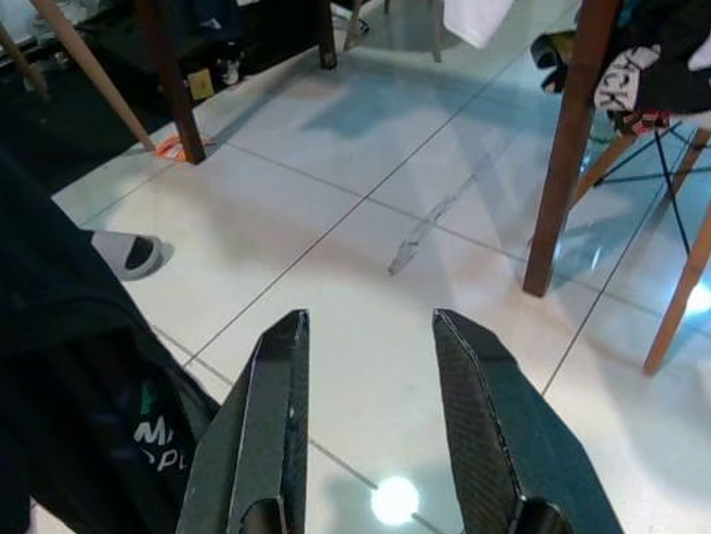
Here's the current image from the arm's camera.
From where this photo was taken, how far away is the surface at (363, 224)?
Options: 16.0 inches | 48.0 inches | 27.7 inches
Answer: 48.0 inches
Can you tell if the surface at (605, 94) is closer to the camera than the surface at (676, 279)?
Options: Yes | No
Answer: Yes
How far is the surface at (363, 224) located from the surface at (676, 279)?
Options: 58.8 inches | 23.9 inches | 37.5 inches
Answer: 23.9 inches
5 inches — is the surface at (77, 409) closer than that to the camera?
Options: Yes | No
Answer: No
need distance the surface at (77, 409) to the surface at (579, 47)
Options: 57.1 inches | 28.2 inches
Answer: 28.2 inches
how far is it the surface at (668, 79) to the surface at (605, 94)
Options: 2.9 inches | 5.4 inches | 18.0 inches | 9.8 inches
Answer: 2.9 inches
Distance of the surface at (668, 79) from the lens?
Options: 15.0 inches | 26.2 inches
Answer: 26.2 inches
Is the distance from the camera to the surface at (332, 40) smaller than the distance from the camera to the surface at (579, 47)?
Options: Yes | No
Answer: No
